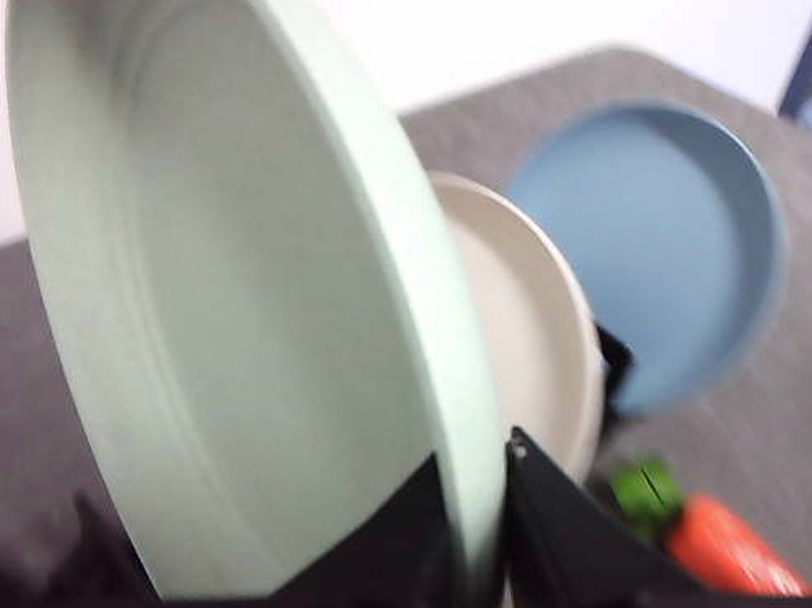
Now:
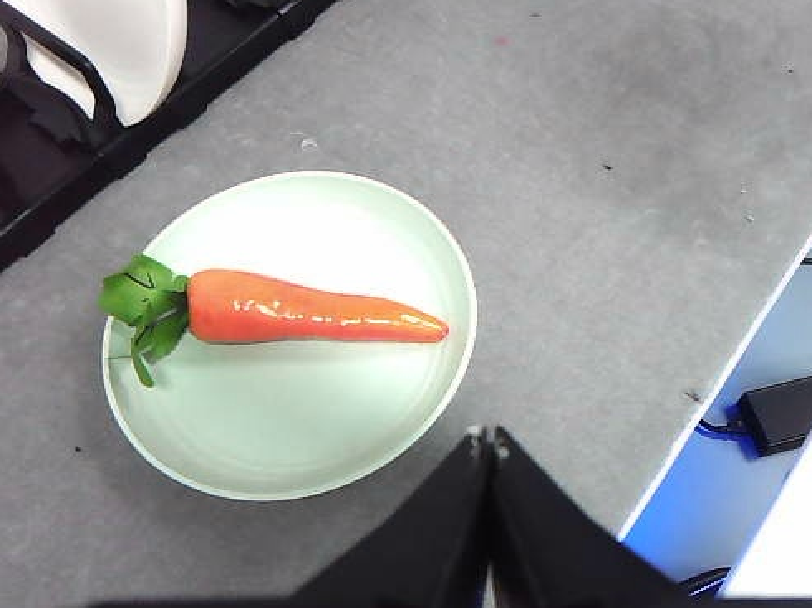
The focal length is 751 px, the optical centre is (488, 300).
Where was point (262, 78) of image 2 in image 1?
hidden
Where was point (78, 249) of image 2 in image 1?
out of view
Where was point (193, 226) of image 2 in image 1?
out of view
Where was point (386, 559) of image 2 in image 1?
on the gripper
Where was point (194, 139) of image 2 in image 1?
hidden
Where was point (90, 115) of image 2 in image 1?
hidden
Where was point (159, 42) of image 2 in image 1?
hidden
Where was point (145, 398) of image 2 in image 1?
out of view
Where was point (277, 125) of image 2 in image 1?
hidden
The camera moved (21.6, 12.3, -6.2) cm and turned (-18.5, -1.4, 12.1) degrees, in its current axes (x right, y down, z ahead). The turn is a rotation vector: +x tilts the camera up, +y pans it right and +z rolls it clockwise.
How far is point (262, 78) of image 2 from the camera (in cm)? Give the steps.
Match in image 1: hidden, so can't triangulate
Estimated depth ≈ 53.0 cm
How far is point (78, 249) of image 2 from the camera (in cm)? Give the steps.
Match in image 1: out of view, so can't triangulate
Estimated depth ≈ 46.7 cm
